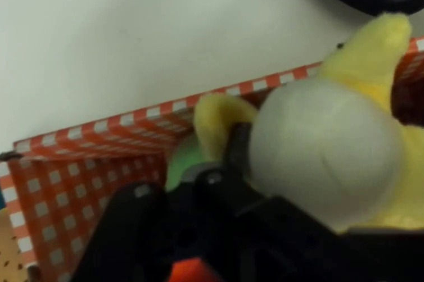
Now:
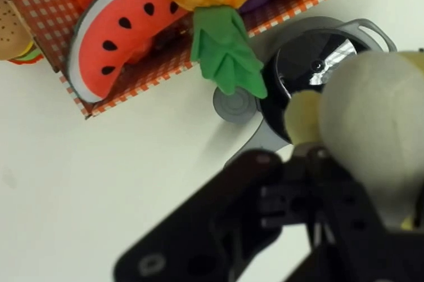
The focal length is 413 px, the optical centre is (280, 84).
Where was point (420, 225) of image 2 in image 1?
on the gripper
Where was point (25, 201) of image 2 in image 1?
out of view
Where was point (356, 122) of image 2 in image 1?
moved
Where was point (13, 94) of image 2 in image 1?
out of view
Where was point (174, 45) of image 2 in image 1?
out of view
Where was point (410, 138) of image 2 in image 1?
moved
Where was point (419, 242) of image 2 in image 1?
on the gripper
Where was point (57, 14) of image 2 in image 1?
out of view
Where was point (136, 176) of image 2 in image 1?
out of view
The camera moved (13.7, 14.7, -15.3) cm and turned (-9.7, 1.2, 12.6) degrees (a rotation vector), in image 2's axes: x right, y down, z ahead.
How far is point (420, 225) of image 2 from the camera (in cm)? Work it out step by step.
Same point in image 1: it moves with the camera, so can't triangulate
Depth ≈ 13.0 cm
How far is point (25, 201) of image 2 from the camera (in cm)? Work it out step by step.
Same point in image 1: out of view, so can't triangulate
Depth ≈ 47.9 cm
